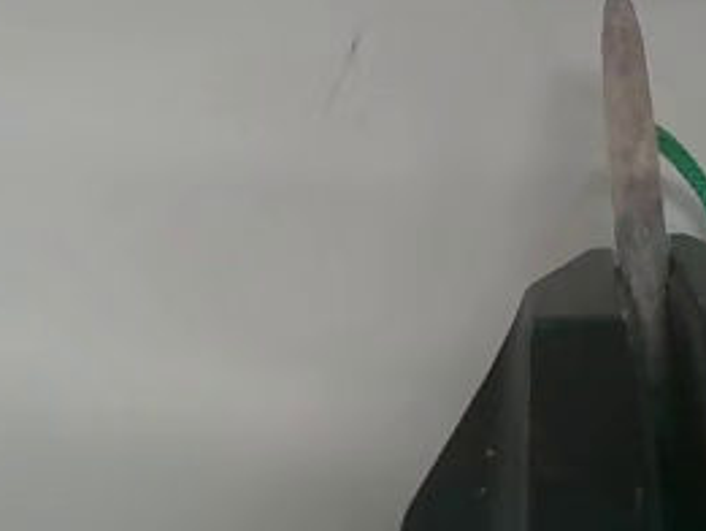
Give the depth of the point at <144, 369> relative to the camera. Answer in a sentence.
It's 113 mm away.
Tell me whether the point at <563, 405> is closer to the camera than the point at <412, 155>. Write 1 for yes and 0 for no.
1
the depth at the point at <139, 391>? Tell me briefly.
Close to 112 mm.
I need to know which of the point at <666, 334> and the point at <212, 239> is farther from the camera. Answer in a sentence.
The point at <212, 239> lies farther out.
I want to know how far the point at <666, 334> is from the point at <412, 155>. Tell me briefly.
roughly 43 mm
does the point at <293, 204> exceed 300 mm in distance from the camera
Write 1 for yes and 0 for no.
0
